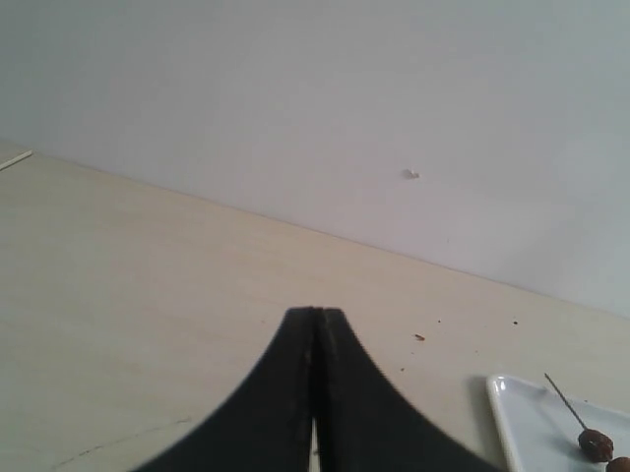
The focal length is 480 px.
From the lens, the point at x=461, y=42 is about 23.3 inches away.
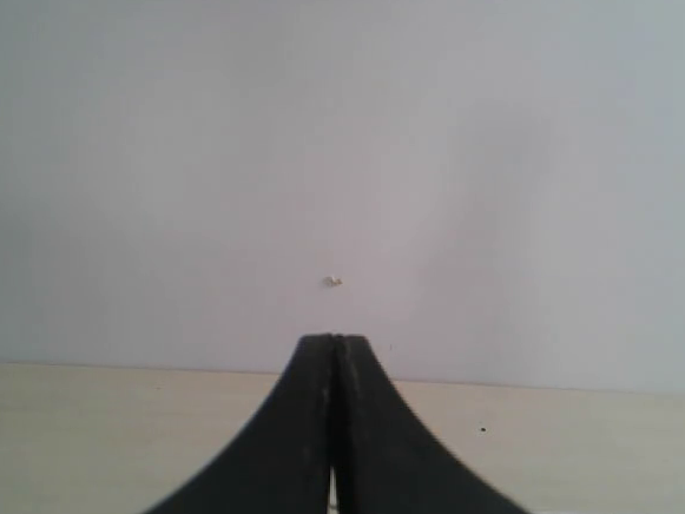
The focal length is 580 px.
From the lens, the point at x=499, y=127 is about 26.2 inches away.
